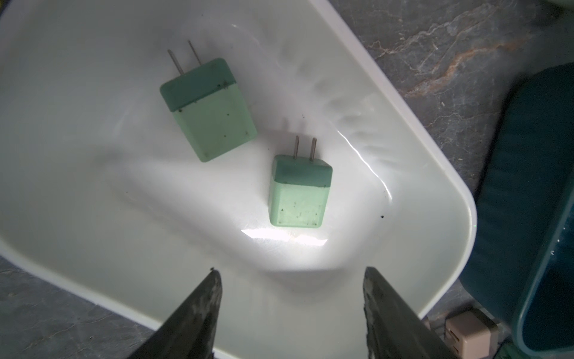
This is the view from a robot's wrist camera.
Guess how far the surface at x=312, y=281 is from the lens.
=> 19.3 centimeters.
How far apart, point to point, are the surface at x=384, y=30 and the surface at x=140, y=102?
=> 18.2 centimeters.
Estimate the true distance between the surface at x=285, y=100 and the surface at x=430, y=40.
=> 12.8 centimeters.
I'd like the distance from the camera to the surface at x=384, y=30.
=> 15.4 centimeters.
